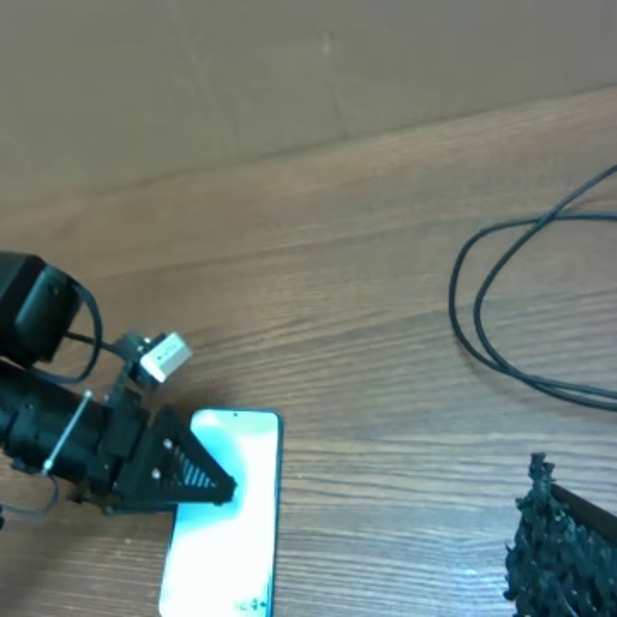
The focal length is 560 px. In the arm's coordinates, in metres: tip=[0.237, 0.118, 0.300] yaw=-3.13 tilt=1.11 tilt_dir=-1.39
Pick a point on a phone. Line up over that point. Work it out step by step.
Phone: at (220, 559)
Where the gripper would land: below the picture
Error right in the picture ≈ -0.135 m
Error up in the picture ≈ 0.068 m
Picture right, in the arm's axes = (cos(yaw), sin(yaw)) = (cos(-3.13), sin(-3.13)) = (-1.000, -0.012)
Picture up, in the arm's axes = (-sin(yaw), cos(yaw)) = (0.012, -1.000)
Move = error right × picture right + error up × picture up = -0.135 × (-1.000, -0.012) + 0.068 × (0.012, -1.000) = (0.136, -0.066) m
Target = tip + move = (0.237, 0.118) + (0.136, -0.066) = (0.373, 0.052) m
Distance to move = √(0.136² + (-0.066)²) = 0.151 m
Already lined up (within 0.02 m)? 0.151 ≥ 0.02, so no
